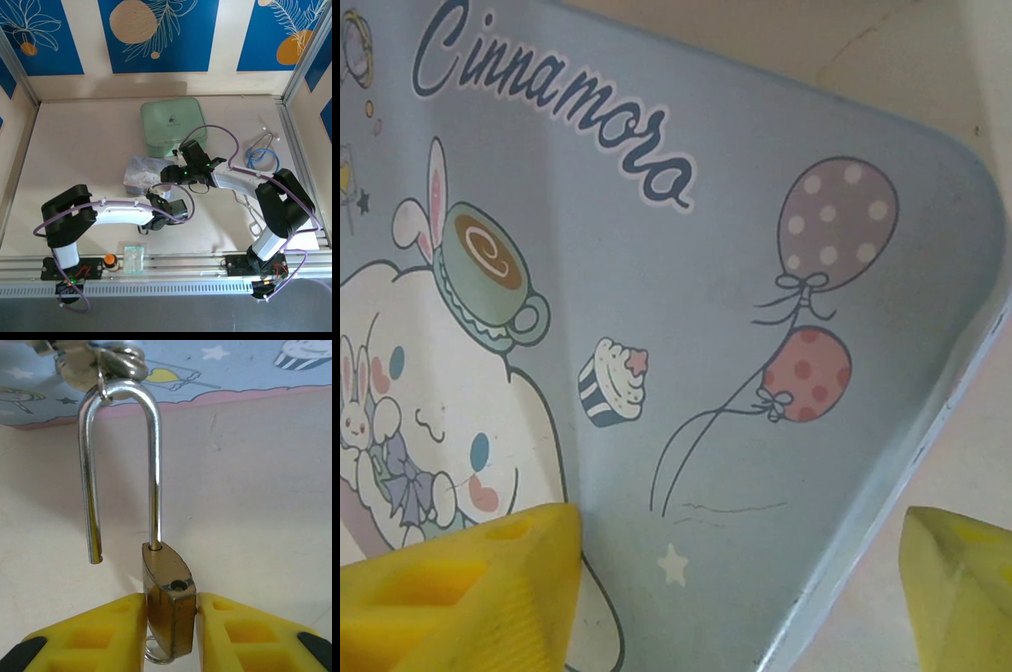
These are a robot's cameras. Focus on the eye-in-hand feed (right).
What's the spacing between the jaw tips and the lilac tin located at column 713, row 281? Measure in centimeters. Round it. 4 cm.
